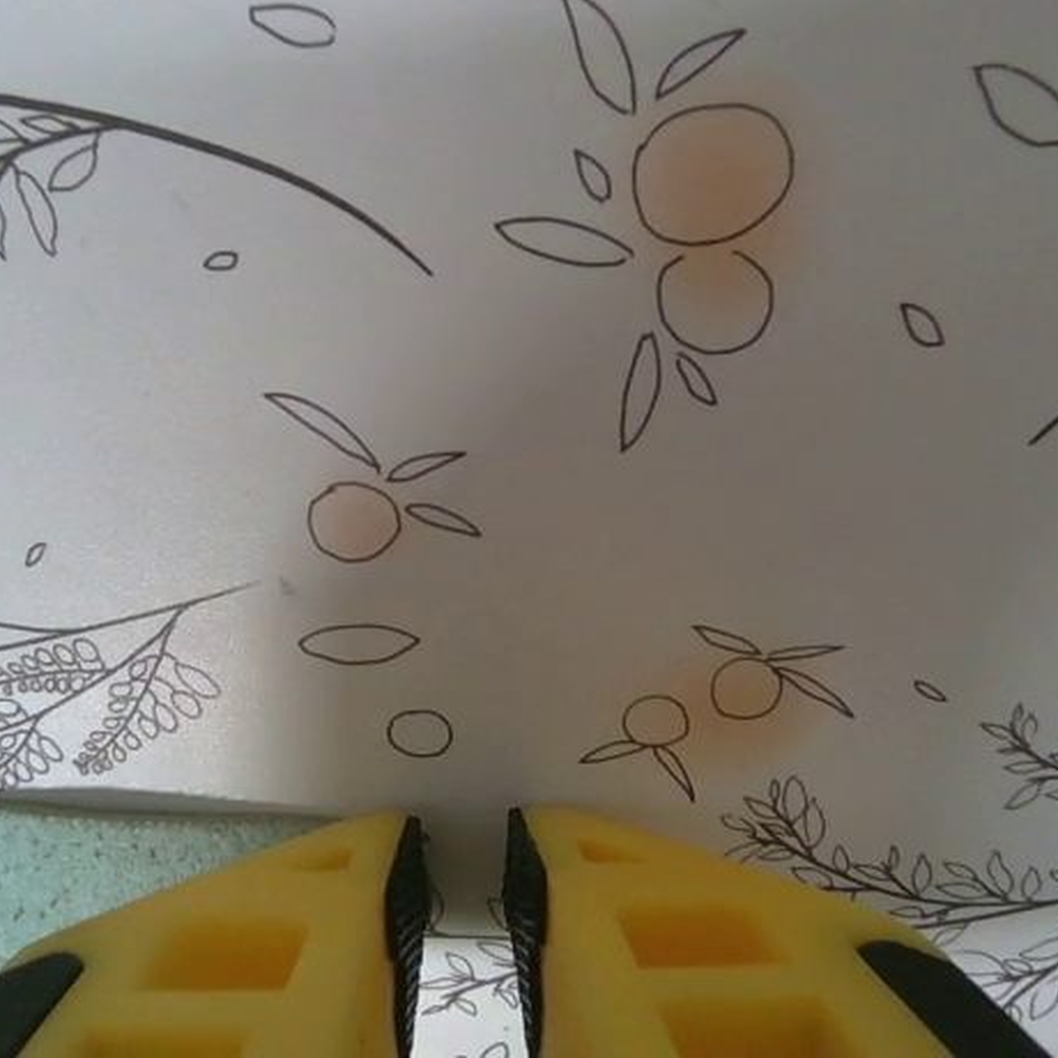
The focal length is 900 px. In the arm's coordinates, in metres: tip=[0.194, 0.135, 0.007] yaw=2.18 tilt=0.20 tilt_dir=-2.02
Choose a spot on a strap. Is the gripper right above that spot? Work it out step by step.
Strap: pixel (60, 875)
Going straight down, the gripper lands at: (466, 847)
Gap right in the picture ≈ -0.043 m
Gap up in the picture ≈ -0.004 m
Picture right, in the arm's axes = (cos(yaw), sin(yaw)) = (cos(2.18), sin(2.18)) = (-0.572, 0.820)
Picture up, in the arm's axes = (-sin(yaw), cos(yaw)) = (-0.820, -0.572)
Move = gap right · picture right + gap up · picture up = -0.043 · (-0.572, 0.820) + (-0.004) · (-0.820, -0.572) = (0.028, -0.033) m
Target = tip + move = (0.194, 0.135) + (0.028, -0.033) = (0.222, 0.102) m
Length of the move = √(0.028² + (-0.033)²) = 0.043 m
Lined up (within 0.02 m)? 0.043 ≥ 0.02, so no
